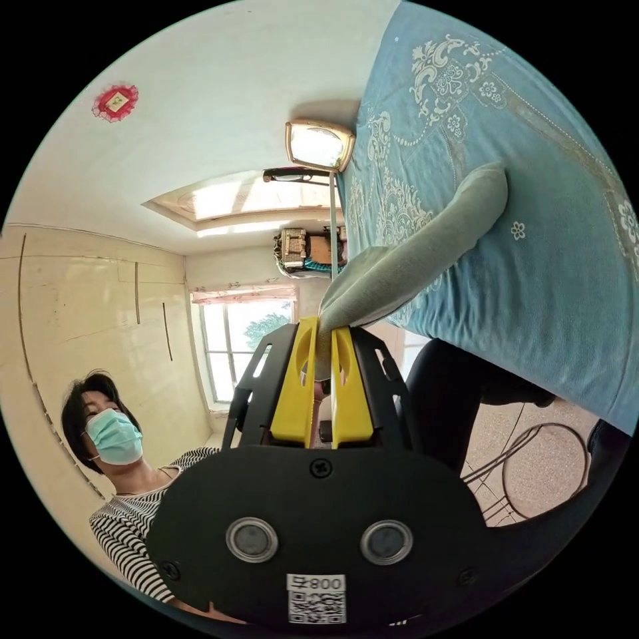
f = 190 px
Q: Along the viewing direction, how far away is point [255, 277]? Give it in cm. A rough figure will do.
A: Around 317 cm.
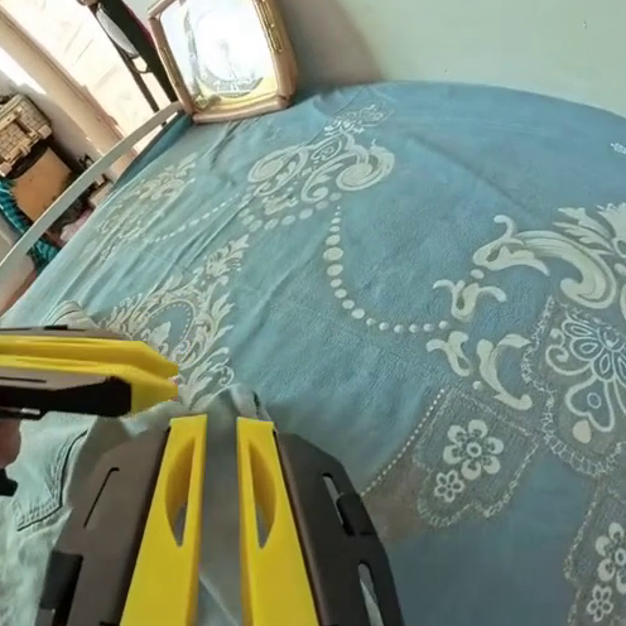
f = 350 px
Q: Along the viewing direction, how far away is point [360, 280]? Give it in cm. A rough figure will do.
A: Around 32 cm.
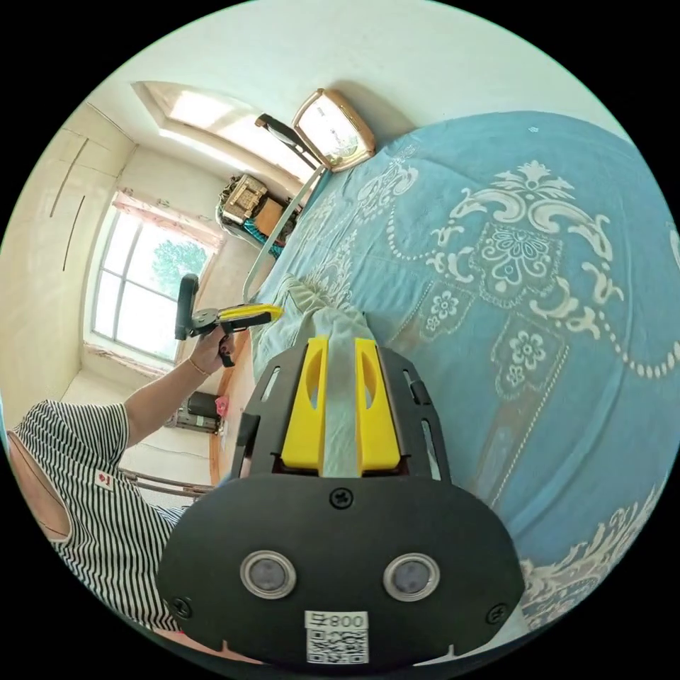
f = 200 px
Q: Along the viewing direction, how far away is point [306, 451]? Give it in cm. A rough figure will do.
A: Around 6 cm.
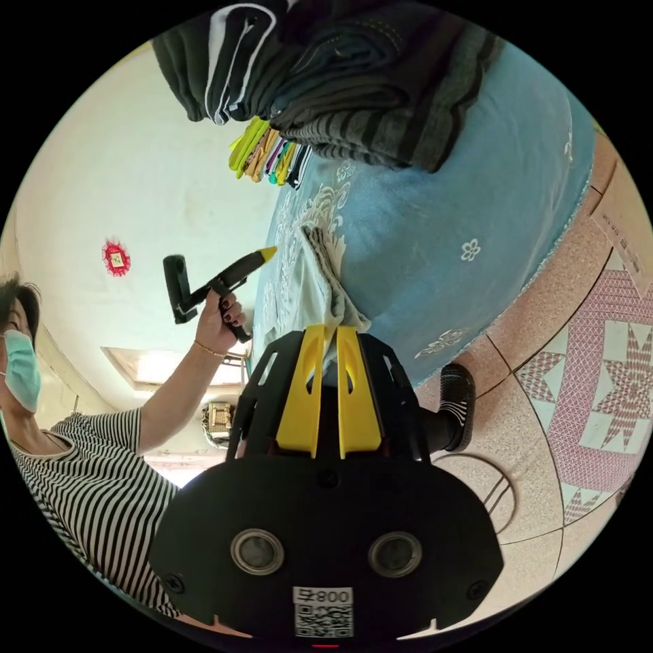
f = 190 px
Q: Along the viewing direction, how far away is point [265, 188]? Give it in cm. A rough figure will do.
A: Around 83 cm.
